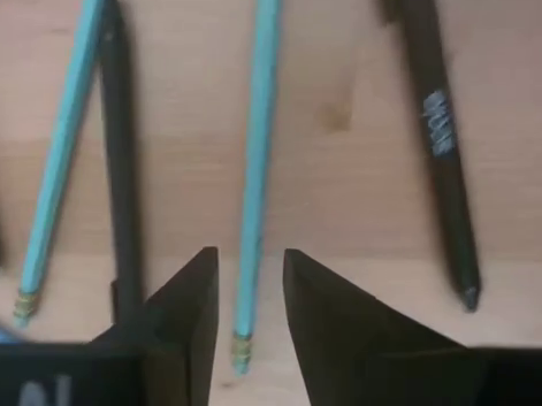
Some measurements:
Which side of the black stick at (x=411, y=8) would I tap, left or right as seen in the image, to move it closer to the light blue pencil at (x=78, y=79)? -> Right.
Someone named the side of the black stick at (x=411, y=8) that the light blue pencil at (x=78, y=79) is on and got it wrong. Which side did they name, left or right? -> Right.
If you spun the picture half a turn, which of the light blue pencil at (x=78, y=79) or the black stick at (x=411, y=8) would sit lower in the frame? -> The black stick.
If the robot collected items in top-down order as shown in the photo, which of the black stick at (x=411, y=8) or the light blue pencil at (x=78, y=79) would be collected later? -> The light blue pencil.
